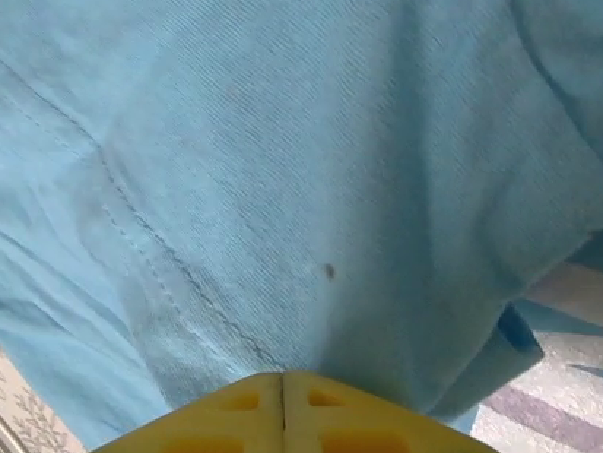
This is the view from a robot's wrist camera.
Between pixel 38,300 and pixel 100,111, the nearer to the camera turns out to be pixel 100,111.
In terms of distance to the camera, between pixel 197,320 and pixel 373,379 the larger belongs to pixel 197,320.
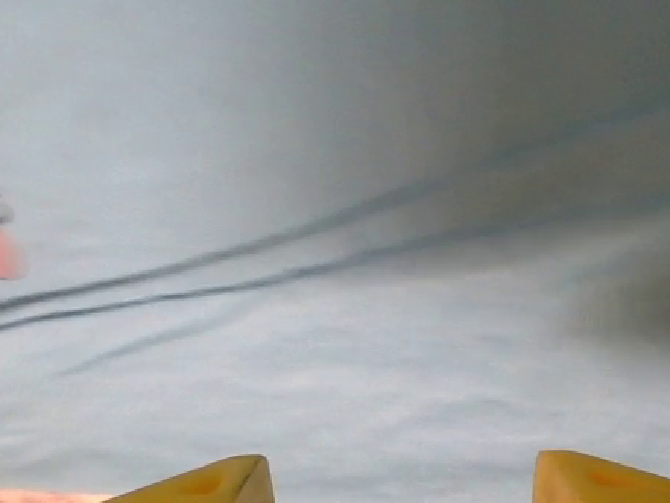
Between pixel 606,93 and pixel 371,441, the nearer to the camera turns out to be pixel 606,93.
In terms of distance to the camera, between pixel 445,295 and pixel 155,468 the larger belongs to pixel 155,468.
